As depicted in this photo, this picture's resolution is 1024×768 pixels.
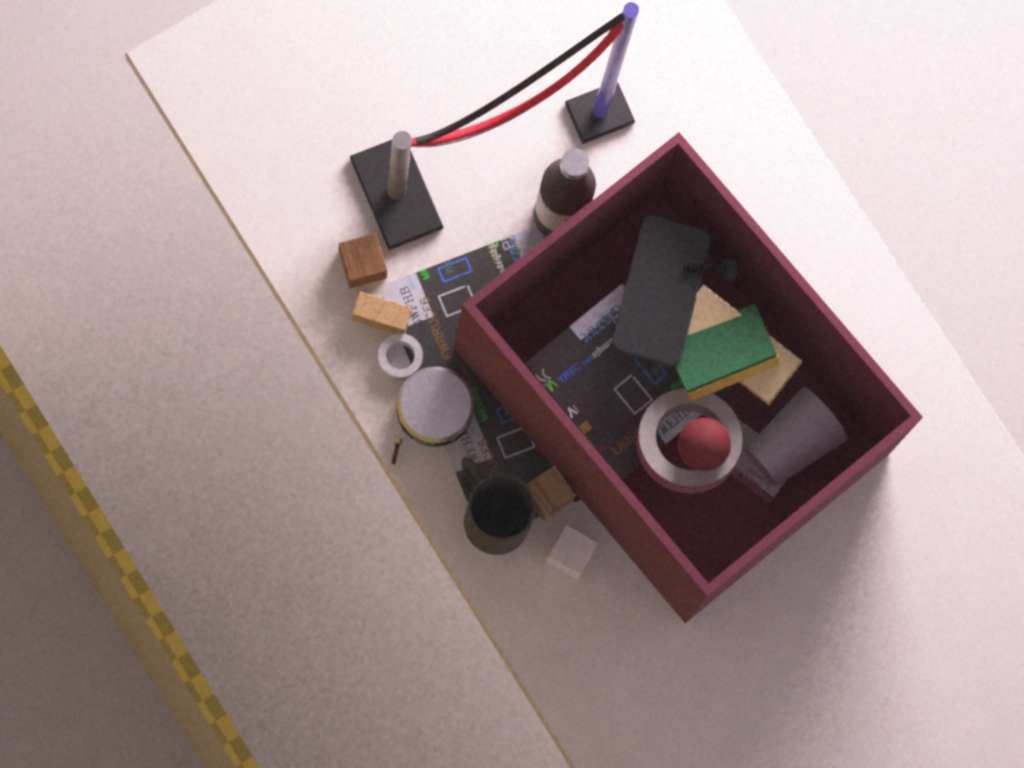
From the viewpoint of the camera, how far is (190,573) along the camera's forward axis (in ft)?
14.939

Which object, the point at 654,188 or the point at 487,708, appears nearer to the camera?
the point at 654,188

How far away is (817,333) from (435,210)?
0.458 meters

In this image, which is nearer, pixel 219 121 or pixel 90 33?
pixel 219 121

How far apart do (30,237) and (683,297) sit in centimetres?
112.9

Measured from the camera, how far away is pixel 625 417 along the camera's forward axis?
3.873 meters

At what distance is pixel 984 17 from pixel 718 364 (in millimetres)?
1128

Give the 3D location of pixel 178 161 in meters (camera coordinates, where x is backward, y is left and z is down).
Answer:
(-4.658, 0.433, -0.289)

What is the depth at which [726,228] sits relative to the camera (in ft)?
12.753

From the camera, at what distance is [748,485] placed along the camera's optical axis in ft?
12.981

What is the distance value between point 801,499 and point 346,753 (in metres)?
0.834

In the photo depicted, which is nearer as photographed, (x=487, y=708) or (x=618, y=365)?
(x=618, y=365)

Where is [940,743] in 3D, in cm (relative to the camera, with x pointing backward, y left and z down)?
(-393.1, -47.0, 39.4)

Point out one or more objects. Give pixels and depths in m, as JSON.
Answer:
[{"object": "ball", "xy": [704, 444], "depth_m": 3.783}]

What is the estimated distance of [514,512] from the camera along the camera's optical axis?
12.955 ft

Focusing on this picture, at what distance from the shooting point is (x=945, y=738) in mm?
3932

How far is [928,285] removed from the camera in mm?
4685

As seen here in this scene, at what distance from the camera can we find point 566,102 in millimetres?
4035
